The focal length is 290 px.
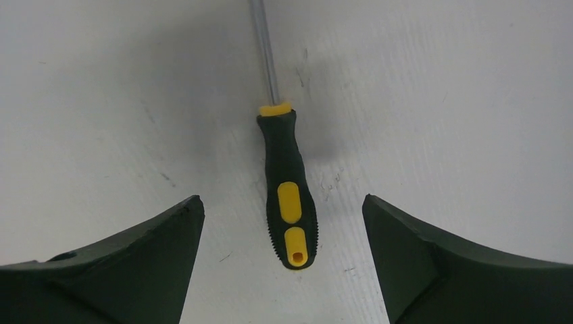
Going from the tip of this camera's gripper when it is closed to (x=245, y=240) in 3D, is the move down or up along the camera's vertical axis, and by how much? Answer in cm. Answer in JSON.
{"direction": "down", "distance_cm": 3.5}

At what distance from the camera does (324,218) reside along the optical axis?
0.200 m

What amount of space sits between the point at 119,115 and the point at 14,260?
13.6 cm

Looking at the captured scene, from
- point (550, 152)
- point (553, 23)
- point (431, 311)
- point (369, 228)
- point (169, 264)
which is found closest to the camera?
point (431, 311)

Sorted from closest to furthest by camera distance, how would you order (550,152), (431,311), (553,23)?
(431,311)
(553,23)
(550,152)

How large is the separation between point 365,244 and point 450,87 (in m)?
0.117

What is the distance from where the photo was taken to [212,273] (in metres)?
0.213

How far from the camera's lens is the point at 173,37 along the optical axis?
15.4cm

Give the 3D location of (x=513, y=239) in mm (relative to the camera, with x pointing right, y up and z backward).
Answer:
(170, -56, -216)

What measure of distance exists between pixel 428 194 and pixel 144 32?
0.653ft

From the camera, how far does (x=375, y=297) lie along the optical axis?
9.04 inches

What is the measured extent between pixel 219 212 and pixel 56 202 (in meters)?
0.104

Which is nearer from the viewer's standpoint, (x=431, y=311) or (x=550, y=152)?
(x=431, y=311)

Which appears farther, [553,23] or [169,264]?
[553,23]

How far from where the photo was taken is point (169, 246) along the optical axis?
105 mm

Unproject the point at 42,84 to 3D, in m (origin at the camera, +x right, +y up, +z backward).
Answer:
(-0.135, 0.045, -0.160)

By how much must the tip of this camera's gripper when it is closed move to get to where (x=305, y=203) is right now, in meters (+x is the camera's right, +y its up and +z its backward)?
(0.012, -0.004, -0.018)

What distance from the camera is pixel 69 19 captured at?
0.489ft

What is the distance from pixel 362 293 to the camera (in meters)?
0.228

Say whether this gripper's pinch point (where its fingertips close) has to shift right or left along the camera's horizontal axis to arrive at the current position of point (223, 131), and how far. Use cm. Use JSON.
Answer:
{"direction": "left", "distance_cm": 3.6}

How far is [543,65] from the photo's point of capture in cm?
17.0

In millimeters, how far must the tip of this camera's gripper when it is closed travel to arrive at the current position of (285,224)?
24

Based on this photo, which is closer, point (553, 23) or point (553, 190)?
point (553, 23)

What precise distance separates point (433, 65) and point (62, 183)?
23.6 cm

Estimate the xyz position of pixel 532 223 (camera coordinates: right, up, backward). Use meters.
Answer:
(0.179, -0.043, -0.211)

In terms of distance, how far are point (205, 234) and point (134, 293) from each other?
120mm

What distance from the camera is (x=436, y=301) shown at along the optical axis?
0.247 feet
